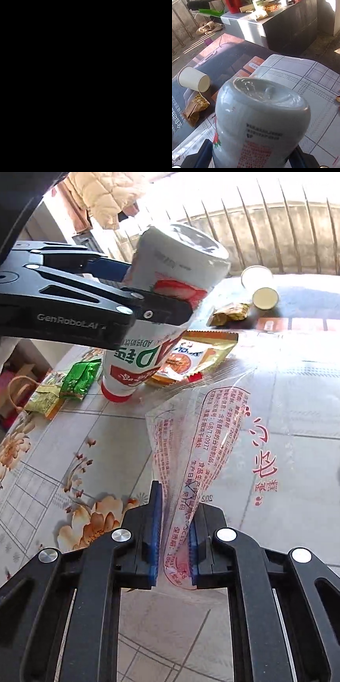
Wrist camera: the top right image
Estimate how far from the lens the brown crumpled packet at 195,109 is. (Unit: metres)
0.333
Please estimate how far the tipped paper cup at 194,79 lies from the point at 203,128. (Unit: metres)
0.144
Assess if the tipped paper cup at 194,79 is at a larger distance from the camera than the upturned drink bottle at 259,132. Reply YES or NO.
YES
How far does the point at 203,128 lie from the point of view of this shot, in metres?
0.307
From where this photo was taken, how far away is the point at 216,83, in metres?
0.397
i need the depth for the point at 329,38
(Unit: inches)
41.1
